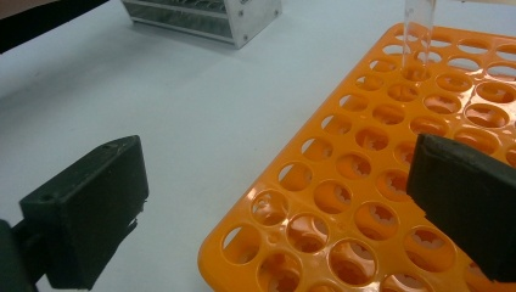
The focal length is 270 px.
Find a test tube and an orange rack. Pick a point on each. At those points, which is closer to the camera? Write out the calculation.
Test tube: pixel (413, 40), depth ~ 16.2 cm
Orange rack: pixel (325, 229), depth ~ 12.4 cm
Compare the depths: 12.4 < 16.2
Answer: orange rack
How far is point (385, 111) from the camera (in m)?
0.162
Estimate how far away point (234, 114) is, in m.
0.256
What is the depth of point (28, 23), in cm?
50.9
